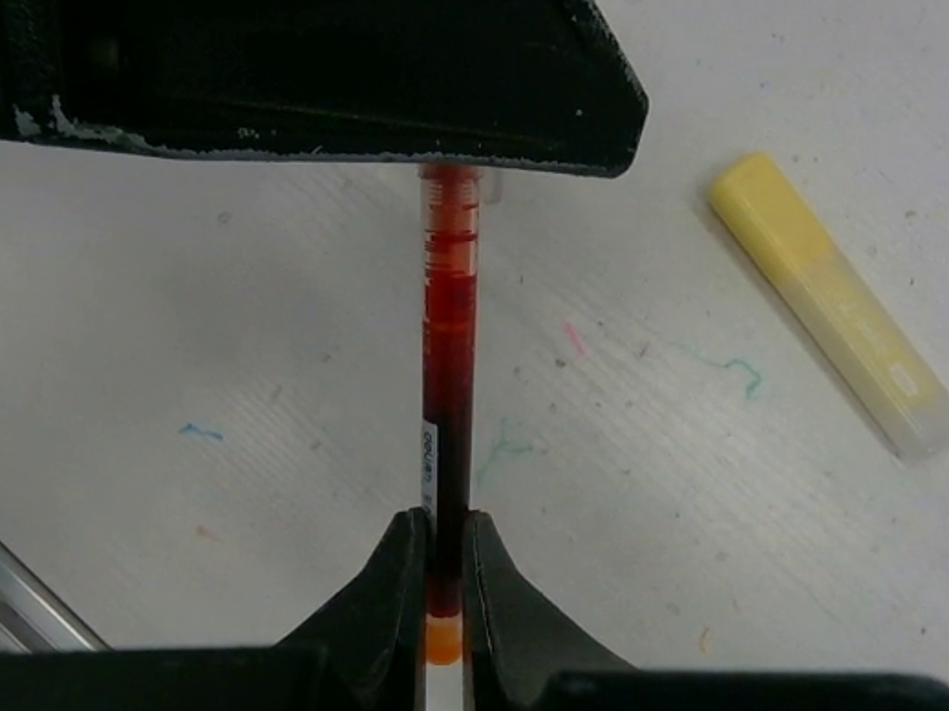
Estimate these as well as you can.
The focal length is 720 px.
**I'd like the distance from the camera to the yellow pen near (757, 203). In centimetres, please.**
~23.7 centimetres

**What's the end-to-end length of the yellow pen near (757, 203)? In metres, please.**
~0.117 metres

